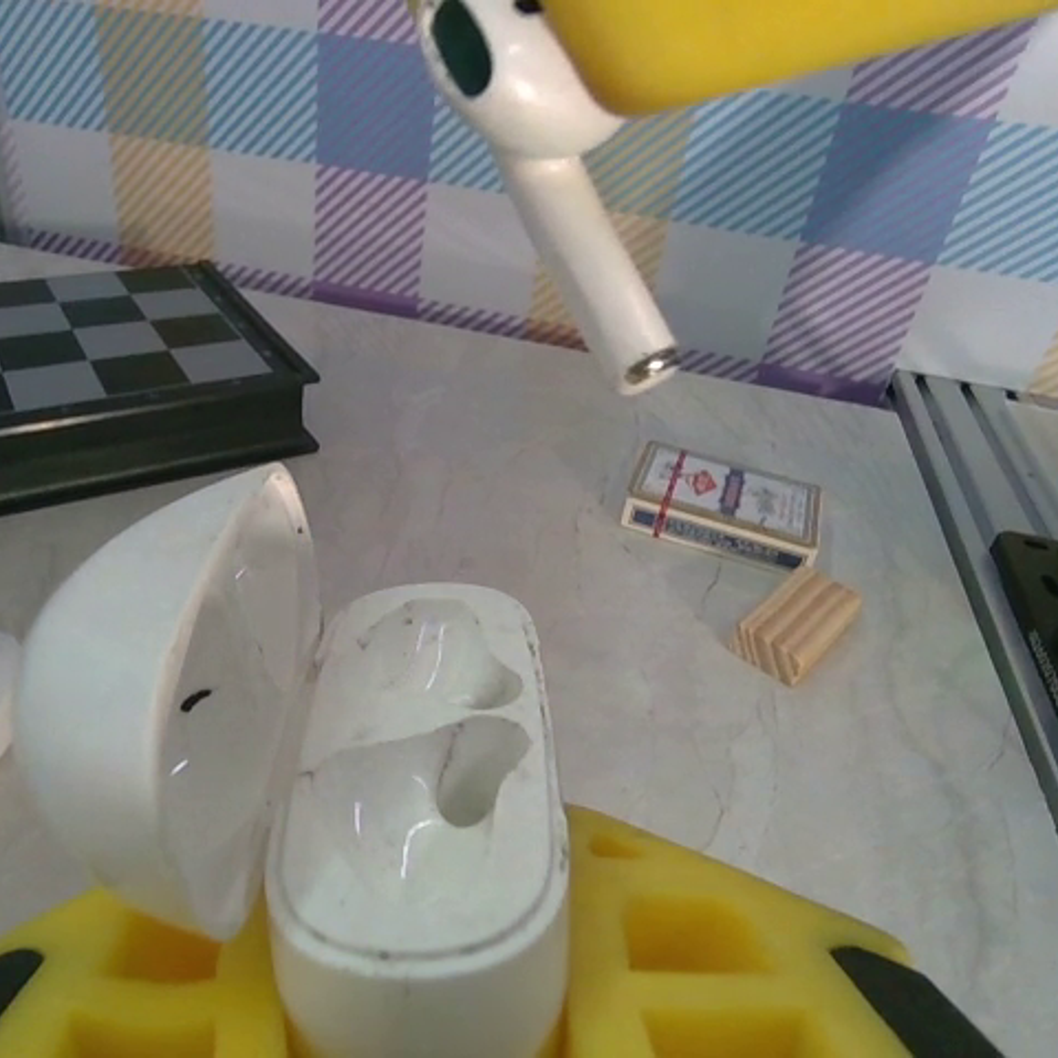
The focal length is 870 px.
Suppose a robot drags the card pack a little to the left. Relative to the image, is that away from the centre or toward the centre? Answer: toward the centre
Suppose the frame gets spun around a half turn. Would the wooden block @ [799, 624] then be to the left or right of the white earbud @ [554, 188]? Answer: left
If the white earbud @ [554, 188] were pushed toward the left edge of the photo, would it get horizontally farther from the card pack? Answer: yes
